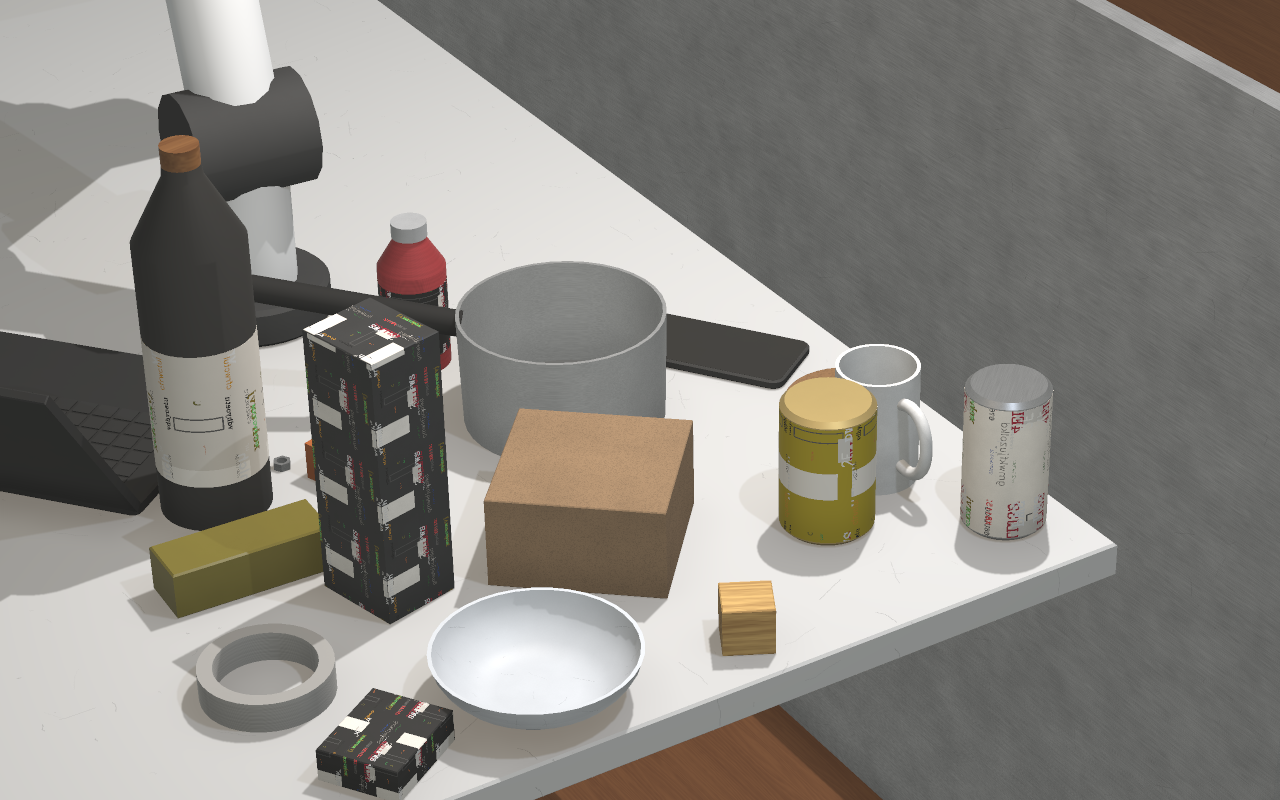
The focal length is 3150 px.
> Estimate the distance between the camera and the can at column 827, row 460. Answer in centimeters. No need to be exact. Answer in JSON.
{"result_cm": 235}
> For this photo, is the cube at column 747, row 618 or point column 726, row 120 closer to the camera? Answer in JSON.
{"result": "cube at column 747, row 618"}
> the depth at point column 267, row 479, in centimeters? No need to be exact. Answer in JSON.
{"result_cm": 245}
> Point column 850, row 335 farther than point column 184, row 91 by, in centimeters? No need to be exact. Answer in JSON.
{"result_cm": 40}
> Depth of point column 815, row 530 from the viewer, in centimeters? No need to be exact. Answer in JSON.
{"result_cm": 239}
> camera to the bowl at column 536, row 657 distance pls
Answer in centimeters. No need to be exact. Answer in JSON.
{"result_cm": 227}
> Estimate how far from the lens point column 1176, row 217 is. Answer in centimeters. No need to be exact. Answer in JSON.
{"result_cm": 251}
